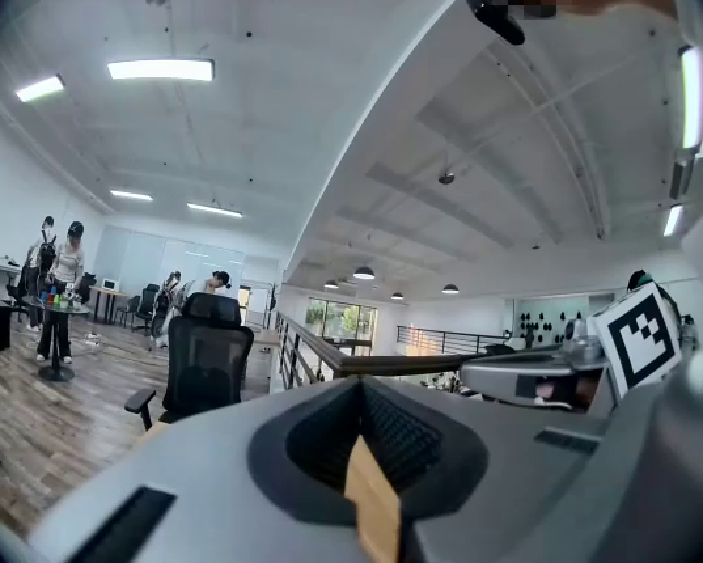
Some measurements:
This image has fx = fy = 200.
**Question:** How far does point column 199, row 267 lie from the point of view of this shot (feet)?
**Answer:** 14 ft

**Question:** Say the depth of point column 312, row 126. Measure in feet.
**Answer:** 8 ft

**Question:** Distance of point column 312, row 126 relative to point column 496, row 163 (feet)?
**Answer:** 9 ft

**Question:** Under 4 ft from the camera, point column 496, row 163?
**Answer:** no

